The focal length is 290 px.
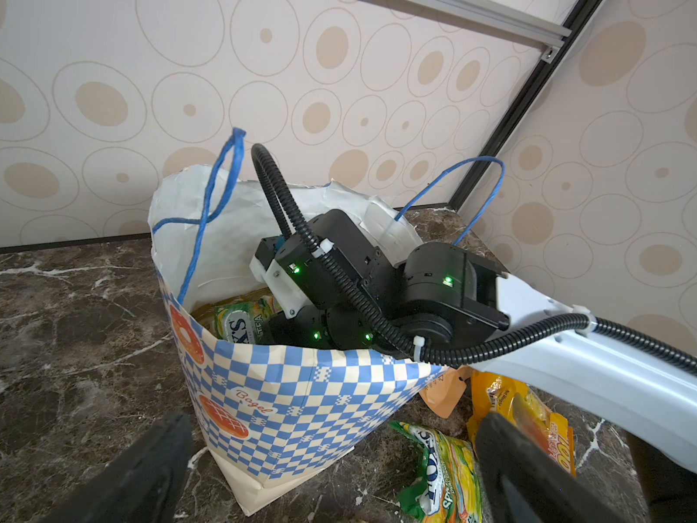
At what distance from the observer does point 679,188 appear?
1.900ft

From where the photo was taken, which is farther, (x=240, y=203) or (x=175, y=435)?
(x=240, y=203)

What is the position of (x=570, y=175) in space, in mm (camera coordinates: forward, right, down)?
(720, 521, -189)

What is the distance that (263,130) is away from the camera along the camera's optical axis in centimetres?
53.1

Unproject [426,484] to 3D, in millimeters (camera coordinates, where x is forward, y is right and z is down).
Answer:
(358, 92, 252)

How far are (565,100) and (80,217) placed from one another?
102.8 cm

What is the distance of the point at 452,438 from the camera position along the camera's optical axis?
17.10 inches

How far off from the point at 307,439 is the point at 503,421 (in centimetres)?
21.0

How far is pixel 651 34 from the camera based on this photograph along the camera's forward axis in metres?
0.580

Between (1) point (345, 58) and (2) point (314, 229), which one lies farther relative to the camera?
(1) point (345, 58)

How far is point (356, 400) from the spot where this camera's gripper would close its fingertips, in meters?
0.144

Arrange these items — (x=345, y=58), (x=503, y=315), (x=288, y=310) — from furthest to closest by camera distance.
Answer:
1. (x=345, y=58)
2. (x=288, y=310)
3. (x=503, y=315)

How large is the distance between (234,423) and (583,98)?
88.8 centimetres

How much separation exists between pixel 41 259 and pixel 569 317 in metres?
0.682

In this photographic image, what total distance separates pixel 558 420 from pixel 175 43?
76.0 centimetres

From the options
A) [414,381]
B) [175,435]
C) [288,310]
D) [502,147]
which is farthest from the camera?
[502,147]

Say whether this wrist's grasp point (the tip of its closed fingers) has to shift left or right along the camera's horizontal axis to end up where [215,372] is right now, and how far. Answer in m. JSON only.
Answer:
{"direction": "left", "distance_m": 0.085}

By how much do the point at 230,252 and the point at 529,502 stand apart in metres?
0.400

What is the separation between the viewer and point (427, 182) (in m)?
0.863

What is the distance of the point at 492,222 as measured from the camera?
0.897 metres

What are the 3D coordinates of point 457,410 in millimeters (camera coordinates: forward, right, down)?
(497, 180, 232)

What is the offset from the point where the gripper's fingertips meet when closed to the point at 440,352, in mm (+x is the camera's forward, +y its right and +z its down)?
(109, 68, 7)

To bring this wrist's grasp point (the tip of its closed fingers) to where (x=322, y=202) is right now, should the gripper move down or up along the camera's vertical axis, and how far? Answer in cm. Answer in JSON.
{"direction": "up", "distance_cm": 12.3}

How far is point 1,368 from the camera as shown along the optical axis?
1.118ft

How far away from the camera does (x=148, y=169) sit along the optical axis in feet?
1.581

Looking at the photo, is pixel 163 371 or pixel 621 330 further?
pixel 163 371

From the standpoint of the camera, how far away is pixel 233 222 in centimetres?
36.2
